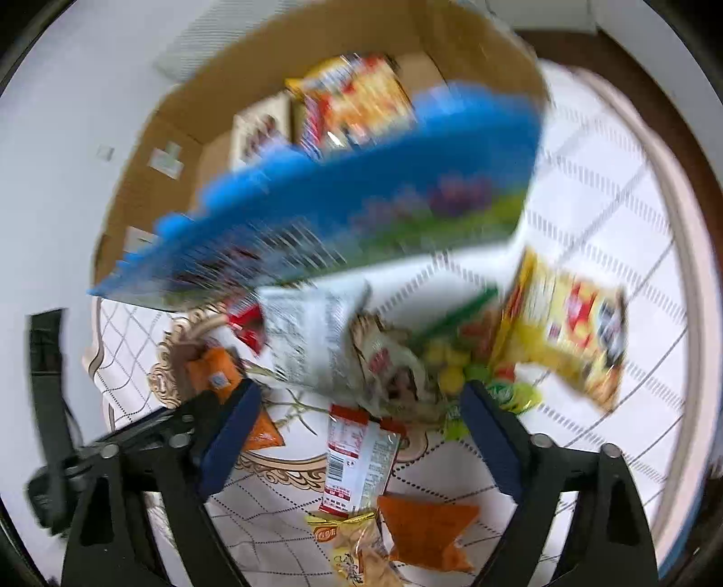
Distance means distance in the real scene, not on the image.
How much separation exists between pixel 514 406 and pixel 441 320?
7.4 cm

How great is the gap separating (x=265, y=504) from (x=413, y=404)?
22.2 cm

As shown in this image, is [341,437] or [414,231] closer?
[414,231]

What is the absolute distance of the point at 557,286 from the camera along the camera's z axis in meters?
0.143

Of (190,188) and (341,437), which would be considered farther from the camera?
(190,188)

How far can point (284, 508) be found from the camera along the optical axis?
9.14 inches

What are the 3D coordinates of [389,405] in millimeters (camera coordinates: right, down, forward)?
(21, 70, 184)

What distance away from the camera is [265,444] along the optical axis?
231 millimetres

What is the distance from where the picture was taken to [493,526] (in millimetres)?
153

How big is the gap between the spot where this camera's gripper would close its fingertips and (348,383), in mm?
69

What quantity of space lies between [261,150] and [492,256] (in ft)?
0.695

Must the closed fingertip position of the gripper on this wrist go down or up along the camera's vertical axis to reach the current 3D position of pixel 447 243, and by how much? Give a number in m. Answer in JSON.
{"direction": "up", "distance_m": 0.071}

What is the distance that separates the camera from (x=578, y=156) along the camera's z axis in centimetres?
13.3

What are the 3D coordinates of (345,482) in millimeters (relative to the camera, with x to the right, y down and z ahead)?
(-13, 150, 202)

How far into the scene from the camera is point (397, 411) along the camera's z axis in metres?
0.183

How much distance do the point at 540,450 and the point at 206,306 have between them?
27.9 cm

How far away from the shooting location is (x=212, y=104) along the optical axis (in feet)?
0.805

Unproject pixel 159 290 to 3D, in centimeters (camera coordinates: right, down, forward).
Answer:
(-15.1, -1.1, 17.1)

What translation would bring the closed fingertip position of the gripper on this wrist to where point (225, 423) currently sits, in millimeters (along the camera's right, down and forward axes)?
(-45, 3, -51)

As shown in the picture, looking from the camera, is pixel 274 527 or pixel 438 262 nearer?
pixel 438 262

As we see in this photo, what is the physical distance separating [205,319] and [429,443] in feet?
0.757

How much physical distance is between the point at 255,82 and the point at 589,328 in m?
0.392

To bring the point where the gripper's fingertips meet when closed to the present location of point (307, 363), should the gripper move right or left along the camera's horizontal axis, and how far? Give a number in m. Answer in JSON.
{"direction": "left", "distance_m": 0.041}

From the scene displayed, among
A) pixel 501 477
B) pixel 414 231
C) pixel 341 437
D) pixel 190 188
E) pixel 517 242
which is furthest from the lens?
pixel 190 188

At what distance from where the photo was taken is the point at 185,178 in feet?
0.949

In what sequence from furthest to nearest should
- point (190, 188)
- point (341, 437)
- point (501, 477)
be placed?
point (190, 188) > point (341, 437) > point (501, 477)

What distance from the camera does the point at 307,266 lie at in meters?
0.168
